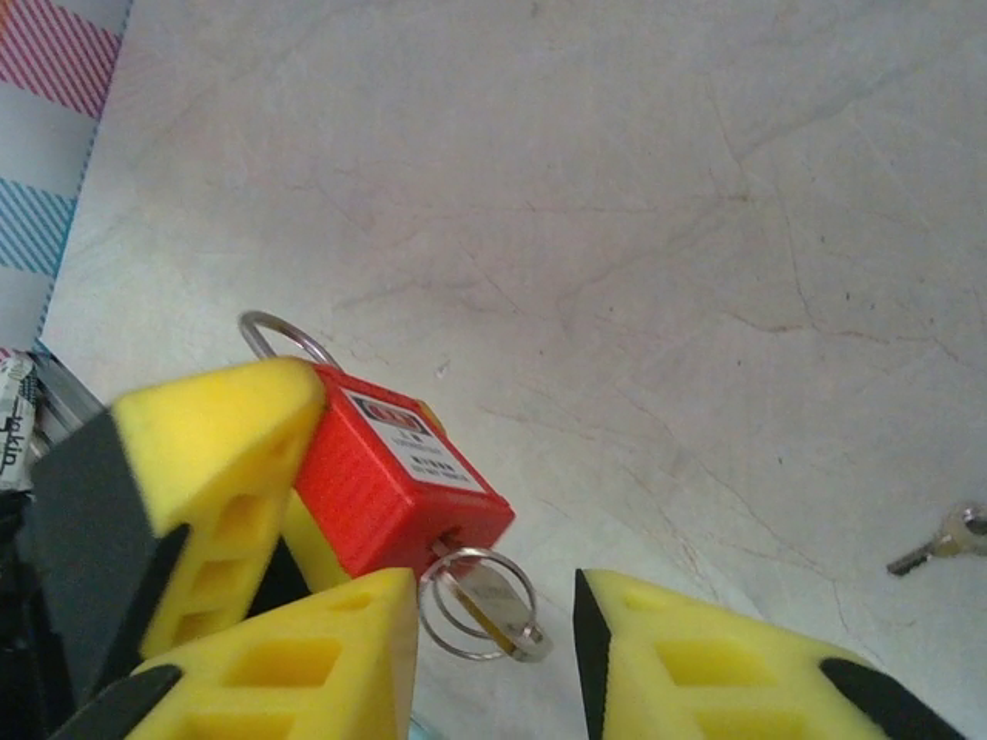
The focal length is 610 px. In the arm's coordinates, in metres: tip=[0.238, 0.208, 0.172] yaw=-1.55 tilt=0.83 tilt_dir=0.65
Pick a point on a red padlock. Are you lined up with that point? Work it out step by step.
Red padlock: pixel (389, 489)
Where the gripper would land if lowered straight down: (728, 528)
Offset right in the picture ≈ -0.023 m
Offset up in the picture ≈ 0.016 m
Picture right, in the arm's axes = (cos(yaw), sin(yaw)) = (cos(-1.55), sin(-1.55)) = (0.021, -1.000)
Picture up, in the arm's axes = (-sin(yaw), cos(yaw)) = (1.000, 0.021)
Move = offset right × picture right + offset up × picture up = -0.023 × (0.021, -1.000) + 0.016 × (1.000, 0.021) = (0.016, 0.023) m
New position = tip + move = (0.238, 0.208) + (0.016, 0.023) = (0.254, 0.231) m
Length of the move = √(0.016² + 0.023²) = 0.028 m
Lined up (within 0.02 m)? 0.028 ≥ 0.02, so no
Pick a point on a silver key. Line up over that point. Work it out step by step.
Silver key: pixel (961, 535)
Where the gripper would land if lowered straight down: (728, 528)
Offset right in the picture ≈ 0.069 m
Offset up in the picture ≈ 0.000 m
Picture right, in the arm's axes = (cos(yaw), sin(yaw)) = (cos(-1.55), sin(-1.55)) = (0.021, -1.000)
Picture up, in the arm's axes = (-sin(yaw), cos(yaw)) = (1.000, 0.021)
Move = offset right × picture right + offset up × picture up = 0.069 × (0.021, -1.000) + 0.000 × (1.000, 0.021) = (0.001, -0.069) m
New position = tip + move = (0.238, 0.208) + (0.001, -0.069) = (0.239, 0.139) m
Length of the move = √(0.001² + (-0.069)²) = 0.069 m
Lined up before the move (within 0.02 m)? 0.069 ≥ 0.02, so no
